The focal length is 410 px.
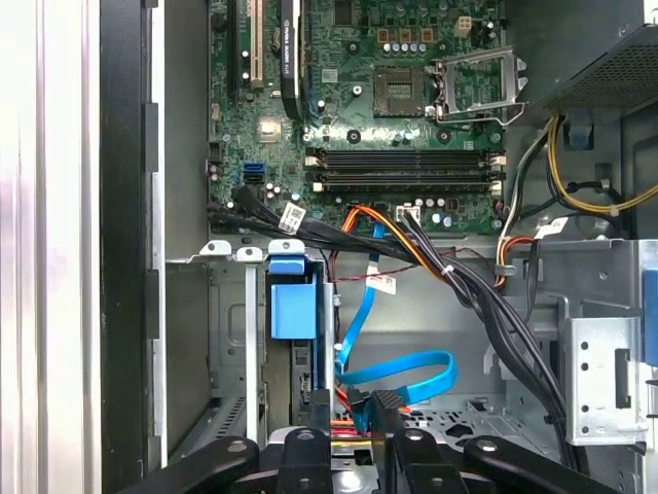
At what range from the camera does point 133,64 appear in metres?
0.180

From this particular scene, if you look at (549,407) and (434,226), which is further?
(434,226)

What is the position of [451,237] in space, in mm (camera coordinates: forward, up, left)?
(346, 12, -106)

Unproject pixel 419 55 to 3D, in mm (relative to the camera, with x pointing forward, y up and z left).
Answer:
(339, 164, -78)

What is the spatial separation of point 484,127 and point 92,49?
0.347 m

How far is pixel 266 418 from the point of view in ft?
0.659

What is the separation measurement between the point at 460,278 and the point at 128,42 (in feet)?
0.775

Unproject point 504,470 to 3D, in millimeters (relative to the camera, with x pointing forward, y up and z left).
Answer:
(101, -55, -45)

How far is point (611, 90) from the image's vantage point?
277 mm

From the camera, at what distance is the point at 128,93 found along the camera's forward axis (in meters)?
0.180

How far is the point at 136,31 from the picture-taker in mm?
181

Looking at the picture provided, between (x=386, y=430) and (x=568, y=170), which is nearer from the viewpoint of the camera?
(x=386, y=430)

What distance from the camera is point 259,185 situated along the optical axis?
33.6cm

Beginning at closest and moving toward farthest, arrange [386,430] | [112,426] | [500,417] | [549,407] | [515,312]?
1. [386,430]
2. [112,426]
3. [549,407]
4. [515,312]
5. [500,417]

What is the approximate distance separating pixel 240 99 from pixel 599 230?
315mm

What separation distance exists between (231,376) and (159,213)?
0.672 feet

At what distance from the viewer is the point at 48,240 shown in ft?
1.168

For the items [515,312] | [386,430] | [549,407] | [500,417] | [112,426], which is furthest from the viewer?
[500,417]

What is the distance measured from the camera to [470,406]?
34.4 centimetres

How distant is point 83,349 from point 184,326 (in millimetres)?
141

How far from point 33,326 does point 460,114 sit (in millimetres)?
410

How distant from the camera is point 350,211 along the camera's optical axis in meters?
0.329
